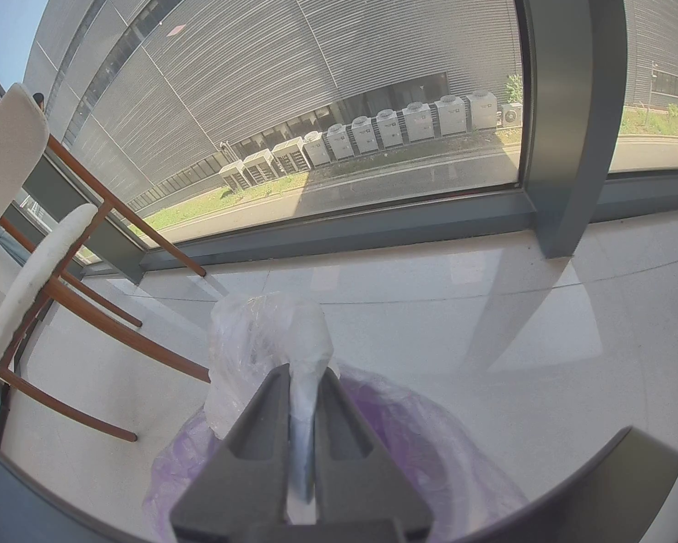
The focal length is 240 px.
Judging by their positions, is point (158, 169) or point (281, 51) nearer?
point (281, 51)

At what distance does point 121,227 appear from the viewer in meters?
0.775

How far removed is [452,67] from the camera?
296mm

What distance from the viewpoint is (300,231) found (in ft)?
1.982

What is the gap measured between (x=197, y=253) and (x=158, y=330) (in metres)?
0.298

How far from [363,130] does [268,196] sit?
0.307 meters

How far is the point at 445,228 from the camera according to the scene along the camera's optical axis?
0.475 metres

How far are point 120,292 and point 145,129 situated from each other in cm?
92.4

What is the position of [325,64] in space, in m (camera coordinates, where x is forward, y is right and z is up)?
(0.321, -0.012, 0.352)

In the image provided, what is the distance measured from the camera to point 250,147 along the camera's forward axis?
47.9 centimetres

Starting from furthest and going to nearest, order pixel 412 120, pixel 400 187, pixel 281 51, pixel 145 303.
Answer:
pixel 145 303, pixel 400 187, pixel 412 120, pixel 281 51

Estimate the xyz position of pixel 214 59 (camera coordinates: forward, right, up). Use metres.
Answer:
(0.307, -0.226, 0.400)

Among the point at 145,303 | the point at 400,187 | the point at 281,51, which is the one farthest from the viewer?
the point at 145,303

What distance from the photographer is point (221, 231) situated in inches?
28.91

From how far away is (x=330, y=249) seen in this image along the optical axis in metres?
0.579

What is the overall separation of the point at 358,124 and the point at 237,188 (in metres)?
0.364

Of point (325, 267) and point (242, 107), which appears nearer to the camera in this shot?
point (242, 107)

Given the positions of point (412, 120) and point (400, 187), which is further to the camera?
point (400, 187)

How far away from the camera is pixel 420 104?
0.363 m

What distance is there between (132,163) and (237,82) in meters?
0.486

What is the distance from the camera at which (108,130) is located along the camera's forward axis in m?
0.419

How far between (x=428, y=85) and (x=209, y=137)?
1.594 ft

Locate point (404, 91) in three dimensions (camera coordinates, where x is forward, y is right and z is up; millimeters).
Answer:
(347, 126, 307)
